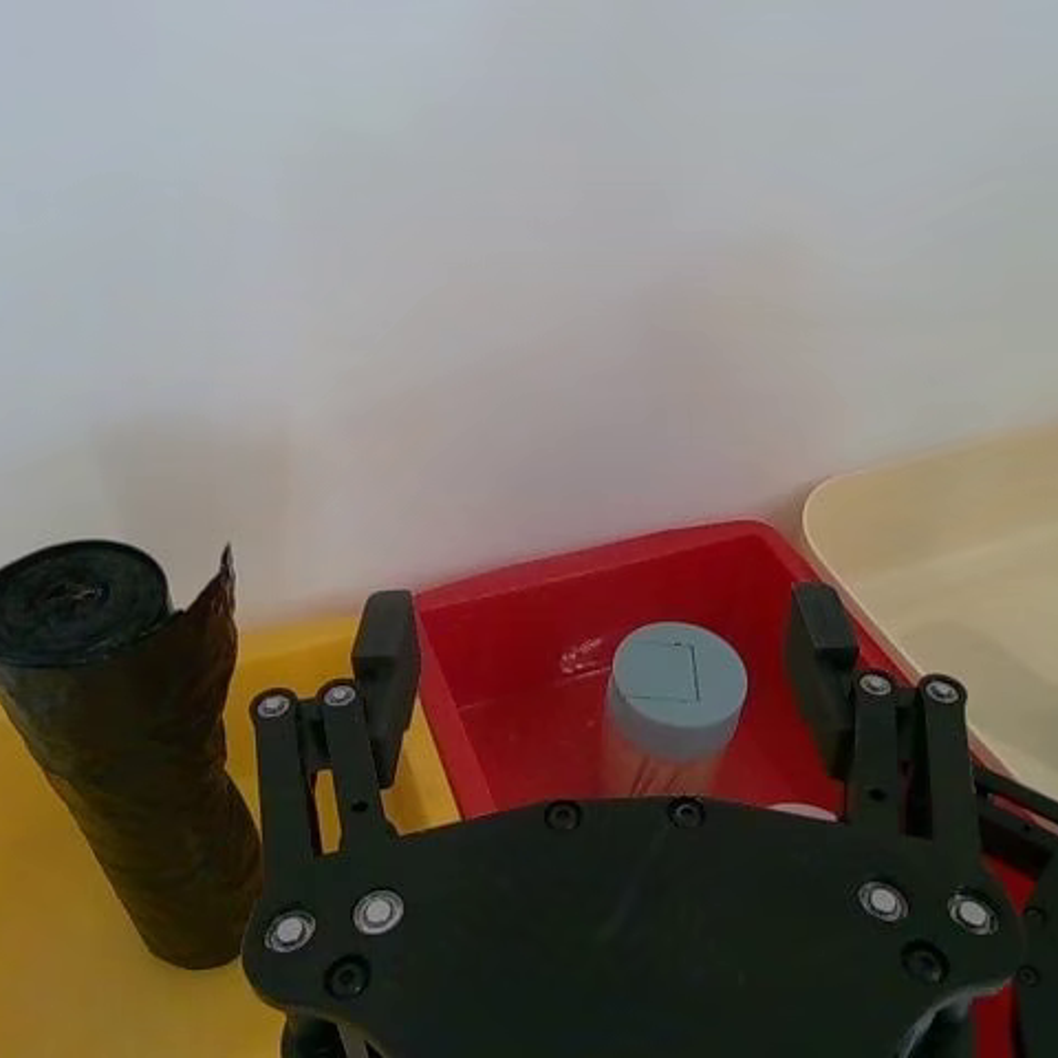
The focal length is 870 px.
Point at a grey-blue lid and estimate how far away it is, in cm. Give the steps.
Location: (679, 677)
Edges: (612, 672), (739, 710)
Size in the image = √((739 - 612)² + (710 - 672)²) = 133 px
Real size ≈ 4.7 cm
Distance from the camera = focal length × real size / size in the image = 870 × 4.7 / 133 = 30.7 cm
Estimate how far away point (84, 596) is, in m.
0.219
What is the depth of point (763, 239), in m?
0.336
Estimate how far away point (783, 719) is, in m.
0.406
